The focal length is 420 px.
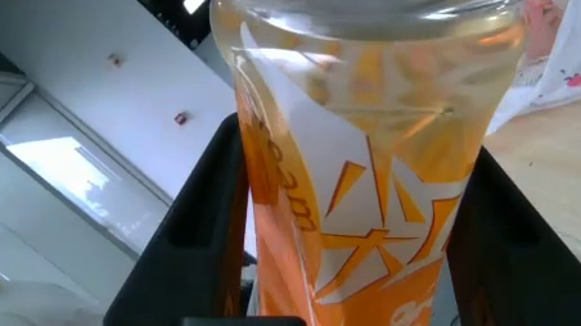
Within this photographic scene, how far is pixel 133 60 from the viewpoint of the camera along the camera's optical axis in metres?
3.532

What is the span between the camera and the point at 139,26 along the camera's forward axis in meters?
3.493

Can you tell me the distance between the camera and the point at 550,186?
34.8 centimetres

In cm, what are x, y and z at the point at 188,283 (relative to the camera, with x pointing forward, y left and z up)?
(7.4, 1.7, -2.0)

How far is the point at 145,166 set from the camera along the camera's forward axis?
368.9 cm

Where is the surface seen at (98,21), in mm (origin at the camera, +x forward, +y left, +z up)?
(3458, 1578, 1169)

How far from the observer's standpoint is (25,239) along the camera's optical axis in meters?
2.417

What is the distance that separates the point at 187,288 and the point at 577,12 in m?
0.418

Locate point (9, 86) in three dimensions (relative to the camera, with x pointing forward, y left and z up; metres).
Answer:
(3.259, 2.136, 0.587)

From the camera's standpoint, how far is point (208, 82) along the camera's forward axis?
3592 millimetres

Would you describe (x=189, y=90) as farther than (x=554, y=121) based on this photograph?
Yes

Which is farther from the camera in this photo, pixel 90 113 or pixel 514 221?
pixel 90 113

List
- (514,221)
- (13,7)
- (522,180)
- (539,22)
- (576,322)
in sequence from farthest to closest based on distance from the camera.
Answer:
(13,7) > (539,22) > (522,180) > (514,221) > (576,322)

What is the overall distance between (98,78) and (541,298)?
389.8 cm

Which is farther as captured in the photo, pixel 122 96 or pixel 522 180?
pixel 122 96

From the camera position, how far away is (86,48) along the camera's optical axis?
3484 mm

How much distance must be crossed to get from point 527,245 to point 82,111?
3938mm

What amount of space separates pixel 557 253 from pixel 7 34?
4.204 m

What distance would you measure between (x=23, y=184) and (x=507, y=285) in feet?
9.632

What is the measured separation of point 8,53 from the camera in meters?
3.439

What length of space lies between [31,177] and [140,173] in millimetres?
1177

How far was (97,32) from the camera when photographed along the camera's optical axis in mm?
3472

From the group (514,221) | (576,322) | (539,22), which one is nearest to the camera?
(576,322)
